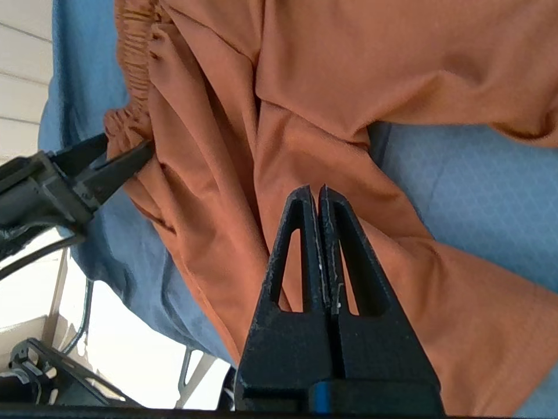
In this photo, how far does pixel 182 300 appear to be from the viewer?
1.268ft

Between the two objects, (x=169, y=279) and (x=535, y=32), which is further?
(x=169, y=279)

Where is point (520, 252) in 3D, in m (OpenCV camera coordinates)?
(0.147, 0.026, 0.223)

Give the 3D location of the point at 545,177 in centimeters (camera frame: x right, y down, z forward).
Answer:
(15.7, -1.9, 21.6)

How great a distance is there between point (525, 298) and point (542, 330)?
0.018m

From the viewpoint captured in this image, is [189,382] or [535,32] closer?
[535,32]

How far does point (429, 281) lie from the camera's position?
0.738 ft

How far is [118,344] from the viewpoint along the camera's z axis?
1379 millimetres

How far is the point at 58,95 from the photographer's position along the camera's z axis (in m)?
0.434

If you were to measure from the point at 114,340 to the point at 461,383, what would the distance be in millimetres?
1442

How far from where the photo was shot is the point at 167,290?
1.306 feet

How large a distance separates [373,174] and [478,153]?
6.7 centimetres

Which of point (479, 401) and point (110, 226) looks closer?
point (479, 401)

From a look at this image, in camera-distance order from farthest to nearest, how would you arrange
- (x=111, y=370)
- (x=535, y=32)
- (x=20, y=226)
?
(x=111, y=370) → (x=20, y=226) → (x=535, y=32)

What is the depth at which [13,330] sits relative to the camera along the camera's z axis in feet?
4.894

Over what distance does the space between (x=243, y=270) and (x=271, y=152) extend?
0.331 feet

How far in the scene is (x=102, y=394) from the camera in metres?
0.543

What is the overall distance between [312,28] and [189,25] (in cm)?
10.9

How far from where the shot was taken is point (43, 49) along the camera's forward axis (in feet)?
3.575

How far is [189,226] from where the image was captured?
1.095 feet

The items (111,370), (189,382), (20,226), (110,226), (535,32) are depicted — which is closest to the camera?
(535,32)

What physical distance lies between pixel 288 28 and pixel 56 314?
1768mm

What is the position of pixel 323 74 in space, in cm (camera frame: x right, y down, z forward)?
(3.1, -9.5, 26.3)
